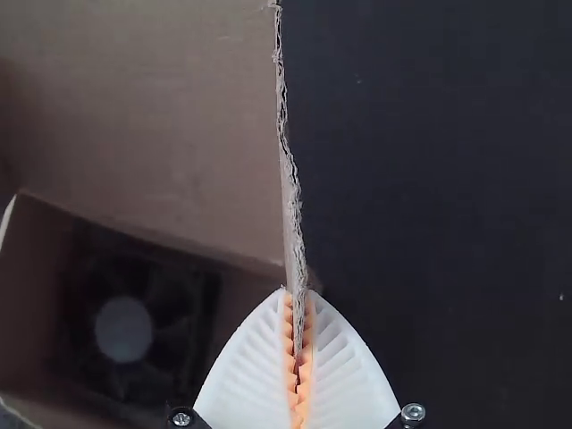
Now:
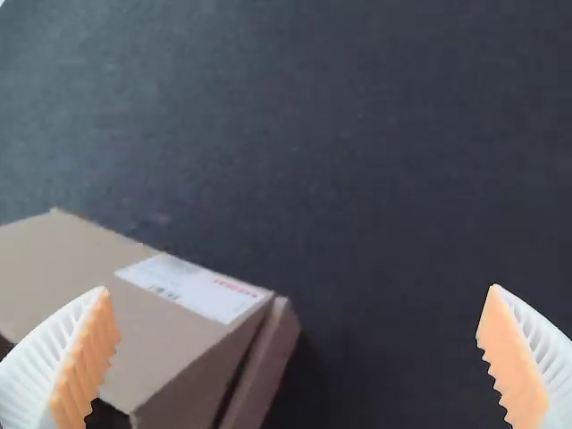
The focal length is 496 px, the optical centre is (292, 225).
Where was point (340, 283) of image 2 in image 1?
[393, 254]
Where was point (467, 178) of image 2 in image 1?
[535, 135]
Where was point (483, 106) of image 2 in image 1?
[549, 55]
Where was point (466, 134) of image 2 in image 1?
[532, 85]
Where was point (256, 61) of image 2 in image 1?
out of view
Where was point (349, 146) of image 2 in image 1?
[402, 88]
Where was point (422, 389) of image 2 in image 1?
[479, 381]
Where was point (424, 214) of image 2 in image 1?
[488, 175]
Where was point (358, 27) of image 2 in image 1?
out of view
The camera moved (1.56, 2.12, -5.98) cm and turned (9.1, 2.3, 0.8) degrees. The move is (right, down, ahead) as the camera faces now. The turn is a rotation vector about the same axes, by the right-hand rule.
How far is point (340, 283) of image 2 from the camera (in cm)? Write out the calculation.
Same point in image 1: (393, 254)
Lens distortion: small
Corrected for the turn = (393, 254) rotated by (-9.1, -2.3, -0.8) degrees = (375, 333)
Parallax in y = 333 - 283 = 50 px
Pixels from centre = 333 - 225 = 108 px
Depth = (focal length · move down - pixels from centre · move ahead) / parallax = (496 · 2.12 - 108 · (-5.98)) / 50 = (1051.52 - (-645.84)) / 50 = 1697.36 / 50 = 33.9 cm
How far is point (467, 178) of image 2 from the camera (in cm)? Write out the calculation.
Same point in image 1: (535, 135)
Lens distortion: too large to triangulate
Depth ≈ 36.7 cm
